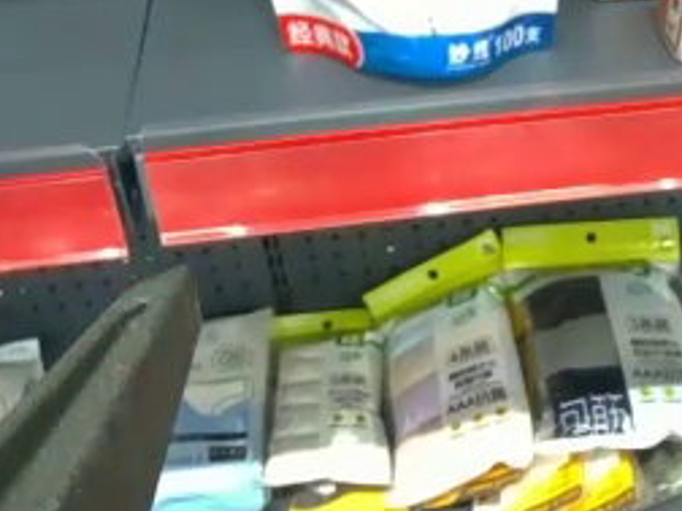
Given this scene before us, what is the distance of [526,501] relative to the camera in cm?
62.5

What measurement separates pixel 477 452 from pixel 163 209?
0.345 metres

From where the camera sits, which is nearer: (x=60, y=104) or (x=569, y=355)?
(x=60, y=104)

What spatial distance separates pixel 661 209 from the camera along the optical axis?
753 mm

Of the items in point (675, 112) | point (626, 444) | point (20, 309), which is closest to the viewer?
point (675, 112)

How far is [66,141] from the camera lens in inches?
14.98

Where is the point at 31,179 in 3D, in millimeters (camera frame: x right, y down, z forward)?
(-121, -29, 378)

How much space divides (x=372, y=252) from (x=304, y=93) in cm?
41.1

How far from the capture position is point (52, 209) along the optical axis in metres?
0.381

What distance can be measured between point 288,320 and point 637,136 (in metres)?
0.481

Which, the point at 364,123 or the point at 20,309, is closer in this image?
the point at 364,123

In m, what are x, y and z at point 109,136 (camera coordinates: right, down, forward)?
(-0.092, -0.047, 0.381)

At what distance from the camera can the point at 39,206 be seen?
38.0 cm

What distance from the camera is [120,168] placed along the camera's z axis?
0.377m

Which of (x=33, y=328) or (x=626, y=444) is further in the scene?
(x=33, y=328)

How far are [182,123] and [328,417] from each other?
0.379 meters

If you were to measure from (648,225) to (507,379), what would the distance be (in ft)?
0.619

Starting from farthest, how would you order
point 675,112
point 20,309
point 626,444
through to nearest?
point 20,309 → point 626,444 → point 675,112

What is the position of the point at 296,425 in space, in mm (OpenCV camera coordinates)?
(-34, 134, 700)

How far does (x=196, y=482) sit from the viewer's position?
684mm

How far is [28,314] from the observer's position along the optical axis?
834 millimetres

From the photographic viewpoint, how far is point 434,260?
756 millimetres

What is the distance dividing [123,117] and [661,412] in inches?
16.04
